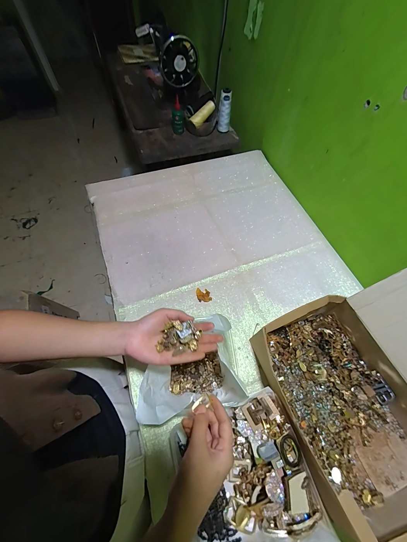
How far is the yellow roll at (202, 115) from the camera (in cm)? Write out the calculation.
Edge pixels: (192, 124), (214, 103)
Actual size ≈ 11.1 cm
Size in pixels = √((214 − 192)² + (124 − 103)²) = 30 px
Focal length ≈ 220 px
Distance from the camera = focal length × actual size ÷ size in pixels = 220 × 11.1 ÷ 30 = 81.4 cm
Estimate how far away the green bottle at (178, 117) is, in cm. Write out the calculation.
Edge pixels: (176, 95), (178, 135)
Actual size ≈ 14.7 cm
Size in pixels = √((178 − 176)² + (135 − 95)²) = 40 px
Distance from the camera = focal length × actual size ÷ size in pixels = 220 × 14.7 ÷ 40 = 80.8 cm
